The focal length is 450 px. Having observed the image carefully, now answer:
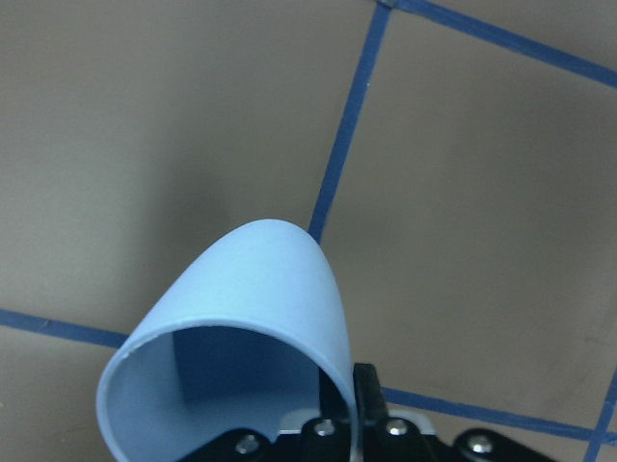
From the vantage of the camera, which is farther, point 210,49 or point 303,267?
point 210,49

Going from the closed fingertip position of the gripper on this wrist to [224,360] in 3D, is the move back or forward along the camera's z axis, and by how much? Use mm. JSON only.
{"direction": "forward", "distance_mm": 35}

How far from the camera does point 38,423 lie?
27.6 centimetres

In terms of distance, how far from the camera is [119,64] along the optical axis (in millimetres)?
252

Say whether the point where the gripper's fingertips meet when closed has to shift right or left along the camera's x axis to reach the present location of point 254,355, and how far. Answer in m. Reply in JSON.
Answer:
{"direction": "left", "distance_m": 0.039}

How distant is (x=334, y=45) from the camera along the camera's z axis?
0.264m

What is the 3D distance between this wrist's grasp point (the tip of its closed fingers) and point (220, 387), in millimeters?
56

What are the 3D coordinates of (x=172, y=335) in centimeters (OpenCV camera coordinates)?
(-5.5, 4.1, 17.6)

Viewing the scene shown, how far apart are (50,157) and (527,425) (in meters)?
0.359

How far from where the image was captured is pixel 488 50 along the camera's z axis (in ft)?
0.905

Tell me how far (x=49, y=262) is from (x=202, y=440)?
16.2 cm

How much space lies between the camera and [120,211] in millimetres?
264

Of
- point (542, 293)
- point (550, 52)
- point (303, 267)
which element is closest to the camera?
point (303, 267)

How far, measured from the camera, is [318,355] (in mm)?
127

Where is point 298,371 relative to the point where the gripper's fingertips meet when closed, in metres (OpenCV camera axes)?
(-0.018, 0.004, 0.037)

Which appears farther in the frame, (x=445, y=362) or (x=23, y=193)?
(x=445, y=362)

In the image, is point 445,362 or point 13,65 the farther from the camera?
point 445,362

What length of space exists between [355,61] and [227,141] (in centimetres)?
9.0

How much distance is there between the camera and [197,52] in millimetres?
256

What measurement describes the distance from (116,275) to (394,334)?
18.0 centimetres

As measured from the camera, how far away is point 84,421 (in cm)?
28.0

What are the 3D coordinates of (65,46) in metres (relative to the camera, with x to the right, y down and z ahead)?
(-0.136, -0.104, 0.247)

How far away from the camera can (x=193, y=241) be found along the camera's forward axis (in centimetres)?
27.1

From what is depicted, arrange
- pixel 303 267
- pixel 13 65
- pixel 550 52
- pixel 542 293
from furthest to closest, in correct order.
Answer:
pixel 542 293 > pixel 550 52 > pixel 13 65 > pixel 303 267

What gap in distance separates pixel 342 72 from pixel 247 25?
0.201ft

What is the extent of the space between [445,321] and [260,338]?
143 mm

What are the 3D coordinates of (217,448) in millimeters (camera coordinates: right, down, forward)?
(-22, 50, 104)
